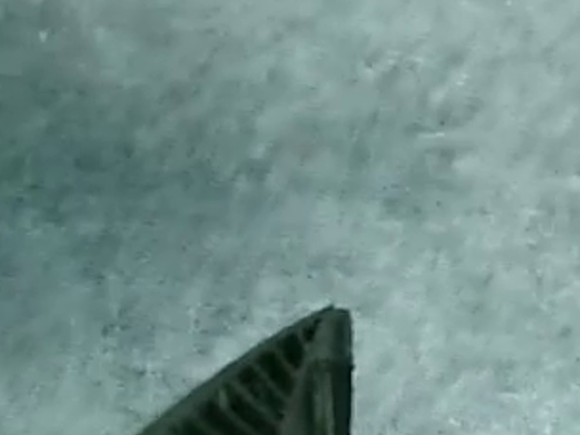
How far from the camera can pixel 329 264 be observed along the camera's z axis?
0.191 m

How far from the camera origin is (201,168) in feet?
0.635

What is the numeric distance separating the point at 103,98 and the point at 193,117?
2.0 cm

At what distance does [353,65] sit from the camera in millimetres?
193

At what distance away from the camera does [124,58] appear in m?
0.195

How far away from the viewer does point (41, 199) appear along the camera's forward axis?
0.195m

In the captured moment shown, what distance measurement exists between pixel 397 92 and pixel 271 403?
0.328 ft

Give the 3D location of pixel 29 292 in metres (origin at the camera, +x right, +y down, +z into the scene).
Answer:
(-0.054, 0.016, 0.194)

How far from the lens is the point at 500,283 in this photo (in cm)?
18.9

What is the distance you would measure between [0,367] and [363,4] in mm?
110

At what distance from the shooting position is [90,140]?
19.5 centimetres

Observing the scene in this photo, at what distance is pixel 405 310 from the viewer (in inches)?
7.48

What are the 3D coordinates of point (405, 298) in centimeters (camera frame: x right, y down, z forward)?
(2.5, 1.8, 19.0)

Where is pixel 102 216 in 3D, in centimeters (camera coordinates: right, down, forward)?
(-4.0, 0.0, 19.4)

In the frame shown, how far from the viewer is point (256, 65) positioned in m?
0.194

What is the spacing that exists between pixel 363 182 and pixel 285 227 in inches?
0.79

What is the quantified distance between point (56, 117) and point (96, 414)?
0.064 meters

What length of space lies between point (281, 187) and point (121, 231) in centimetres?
3.5
